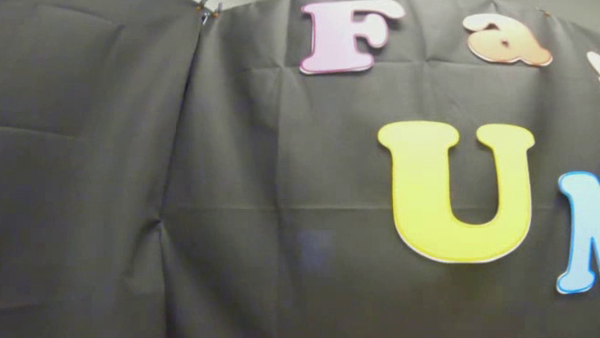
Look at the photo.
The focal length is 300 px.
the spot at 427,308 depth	46.3 centimeters
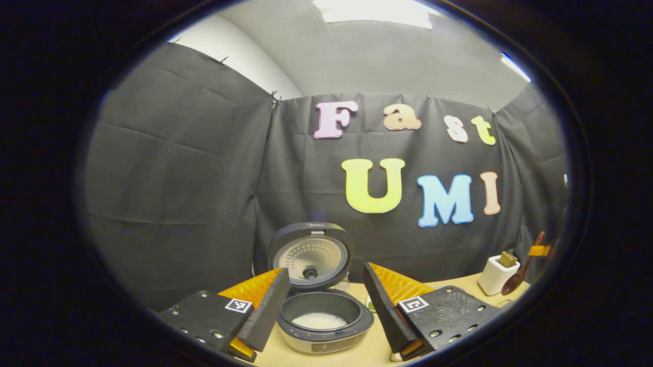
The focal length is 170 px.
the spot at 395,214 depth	78.1 centimeters
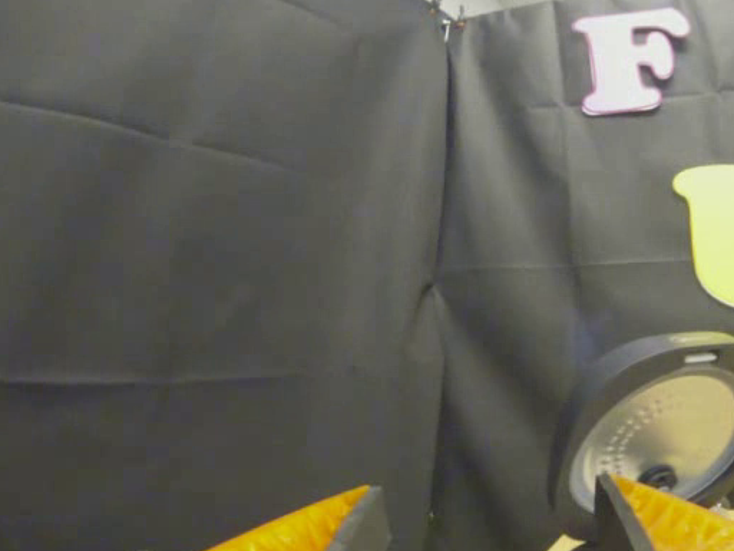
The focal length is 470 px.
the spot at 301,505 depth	72.6 centimeters
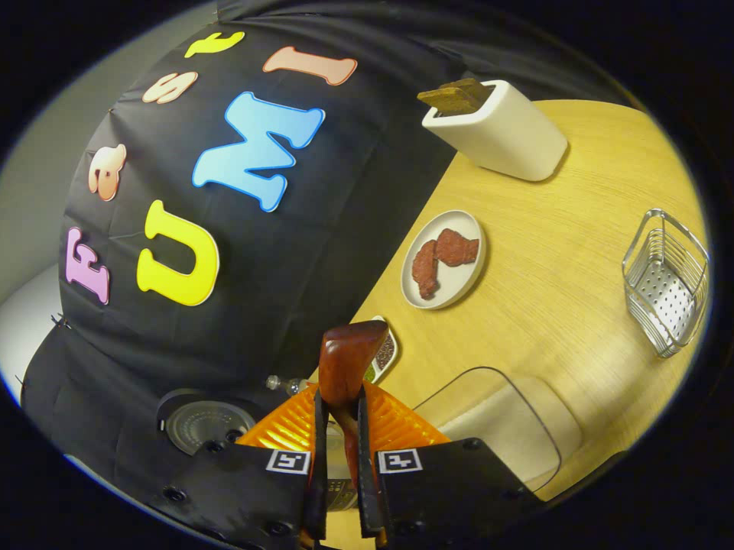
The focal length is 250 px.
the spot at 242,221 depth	61.6 centimeters
